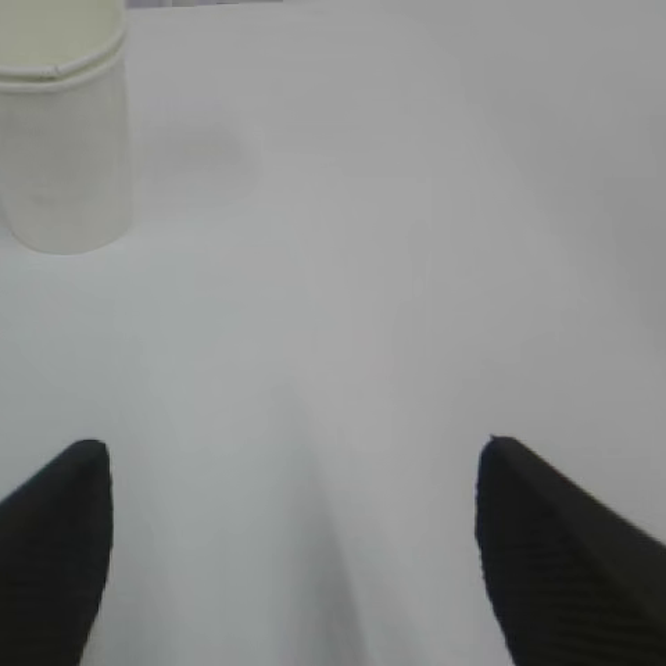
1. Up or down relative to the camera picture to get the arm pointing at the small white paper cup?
Up.
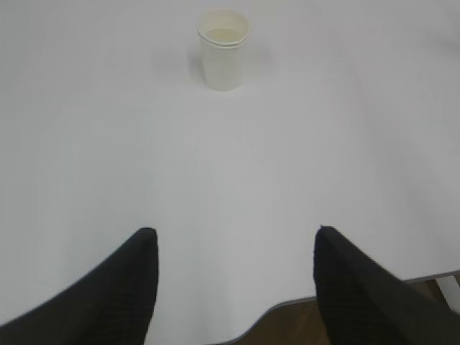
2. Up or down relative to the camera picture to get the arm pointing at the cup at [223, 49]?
Up.
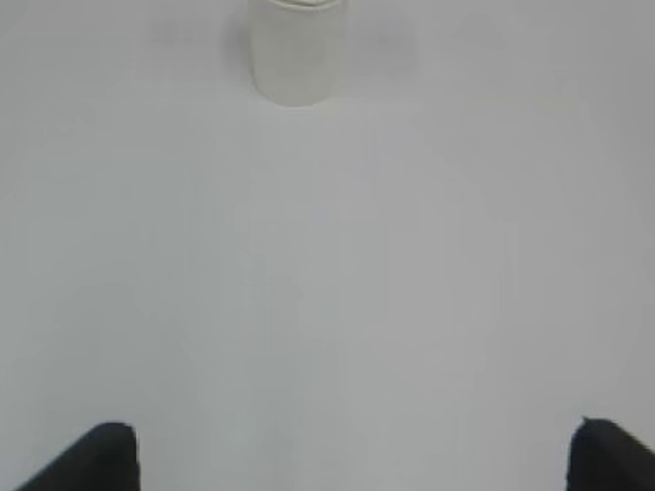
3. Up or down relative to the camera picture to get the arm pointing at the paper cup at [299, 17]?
Up.
